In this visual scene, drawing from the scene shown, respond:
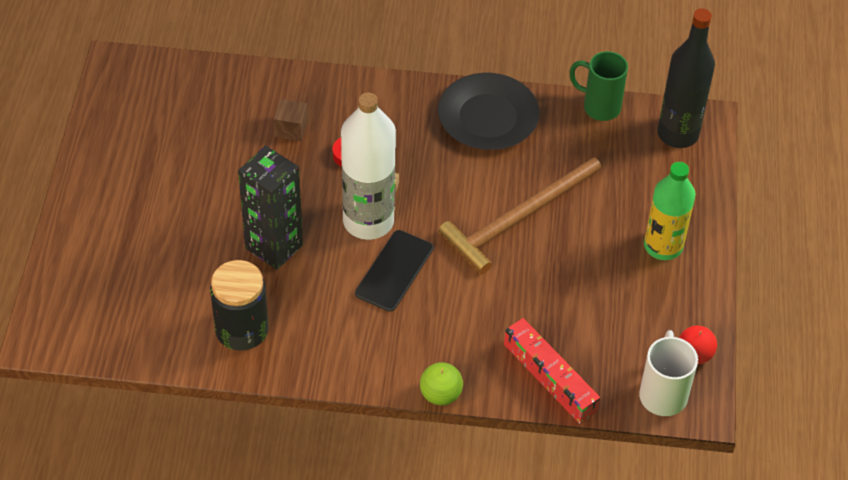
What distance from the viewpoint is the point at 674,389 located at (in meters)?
2.866

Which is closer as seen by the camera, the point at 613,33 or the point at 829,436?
the point at 829,436

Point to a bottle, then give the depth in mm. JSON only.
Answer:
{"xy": [368, 170], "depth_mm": 2977}

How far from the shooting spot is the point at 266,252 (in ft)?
10.057

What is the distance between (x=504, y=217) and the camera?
10.268ft

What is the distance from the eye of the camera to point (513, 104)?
10.859ft

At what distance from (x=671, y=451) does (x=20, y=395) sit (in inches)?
54.54

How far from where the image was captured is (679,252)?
3.114m

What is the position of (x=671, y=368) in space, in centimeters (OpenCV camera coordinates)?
(39.8, 20.7, 295.2)

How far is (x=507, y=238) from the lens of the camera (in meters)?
3.135

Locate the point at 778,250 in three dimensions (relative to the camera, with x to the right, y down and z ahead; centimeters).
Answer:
(80.8, 2.4, 418.3)

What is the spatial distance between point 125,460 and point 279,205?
42.19 inches

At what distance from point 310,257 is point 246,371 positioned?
248mm

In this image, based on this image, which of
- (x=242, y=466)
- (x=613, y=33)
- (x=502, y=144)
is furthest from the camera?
(x=613, y=33)

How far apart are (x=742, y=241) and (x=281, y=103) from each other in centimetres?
139.0

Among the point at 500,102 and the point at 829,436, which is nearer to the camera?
the point at 500,102

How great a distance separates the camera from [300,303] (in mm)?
3045

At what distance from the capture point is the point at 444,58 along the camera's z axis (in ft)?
14.803
